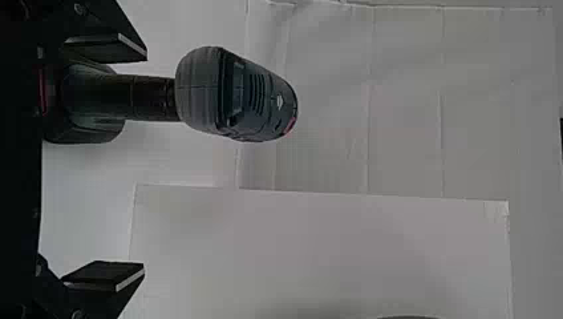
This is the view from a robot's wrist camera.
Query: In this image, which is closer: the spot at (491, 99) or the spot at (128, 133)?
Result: The spot at (128, 133)
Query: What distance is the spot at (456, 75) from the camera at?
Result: Approximately 36.3 inches
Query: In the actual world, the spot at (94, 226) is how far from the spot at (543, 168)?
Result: Approximately 45.7 inches
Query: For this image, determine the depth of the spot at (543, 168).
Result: Approximately 34.5 inches
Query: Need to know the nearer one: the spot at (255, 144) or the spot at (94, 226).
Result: The spot at (94, 226)
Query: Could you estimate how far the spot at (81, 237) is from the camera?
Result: Approximately 9.7 inches
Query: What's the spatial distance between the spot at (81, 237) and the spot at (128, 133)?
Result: Approximately 4.6 inches
